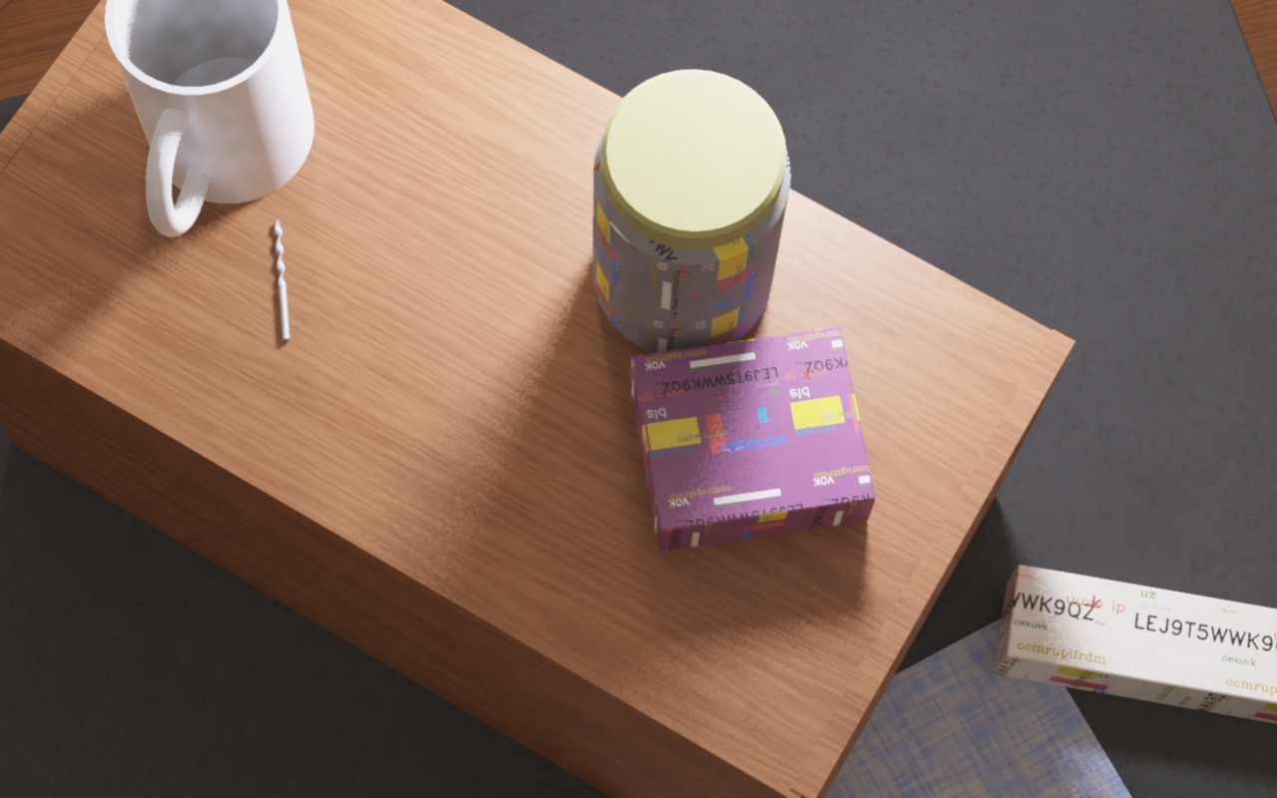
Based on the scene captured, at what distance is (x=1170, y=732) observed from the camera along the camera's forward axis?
1202 millimetres

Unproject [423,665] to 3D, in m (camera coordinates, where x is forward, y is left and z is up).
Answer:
(1.155, 0.099, -0.123)

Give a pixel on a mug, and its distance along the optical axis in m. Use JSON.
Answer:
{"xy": [220, 122], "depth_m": 0.980}

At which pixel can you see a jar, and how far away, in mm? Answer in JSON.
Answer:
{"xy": [687, 210], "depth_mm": 919}

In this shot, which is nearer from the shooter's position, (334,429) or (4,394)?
(334,429)

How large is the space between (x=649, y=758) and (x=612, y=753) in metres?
0.040

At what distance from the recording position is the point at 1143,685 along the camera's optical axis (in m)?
1.180

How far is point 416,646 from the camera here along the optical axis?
1123 mm

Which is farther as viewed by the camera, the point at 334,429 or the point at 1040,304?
the point at 1040,304

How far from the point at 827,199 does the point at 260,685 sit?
380 millimetres

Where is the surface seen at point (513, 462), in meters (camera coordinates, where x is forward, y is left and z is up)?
(1.015, 0.051, -0.026)

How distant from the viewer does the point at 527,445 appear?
1.018 meters

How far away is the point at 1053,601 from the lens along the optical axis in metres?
1.182

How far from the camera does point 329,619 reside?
1.185 m

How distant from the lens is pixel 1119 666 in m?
1.172

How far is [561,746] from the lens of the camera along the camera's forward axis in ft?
3.748

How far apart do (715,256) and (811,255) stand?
0.124 m

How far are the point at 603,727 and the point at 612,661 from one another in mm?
72

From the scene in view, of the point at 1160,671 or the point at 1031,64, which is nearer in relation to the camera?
the point at 1160,671
